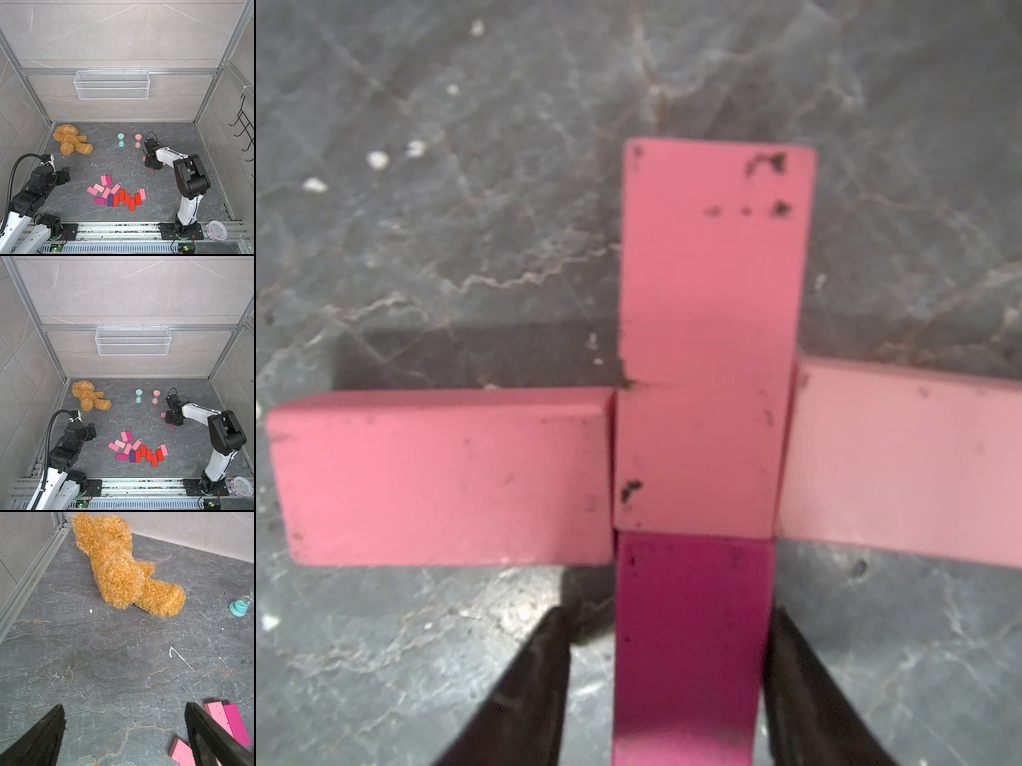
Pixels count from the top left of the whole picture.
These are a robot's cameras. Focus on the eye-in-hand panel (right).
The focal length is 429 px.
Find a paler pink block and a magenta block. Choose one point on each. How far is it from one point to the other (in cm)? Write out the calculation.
Paler pink block: pixel (964, 465), depth ~ 7.3 cm
Magenta block: pixel (692, 649), depth ~ 8.0 cm
Offset across the image ~ 5.7 cm
Depth offset = 8.0 - 7.3 = 0.7 cm
Straight-line distance = sqrt(offset across the image**2 + depth offset**2) = sqrt(5.7**2 + 0.7**2) = 5.7 cm
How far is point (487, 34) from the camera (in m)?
0.075
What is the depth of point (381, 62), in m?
0.076
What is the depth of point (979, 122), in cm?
7.5
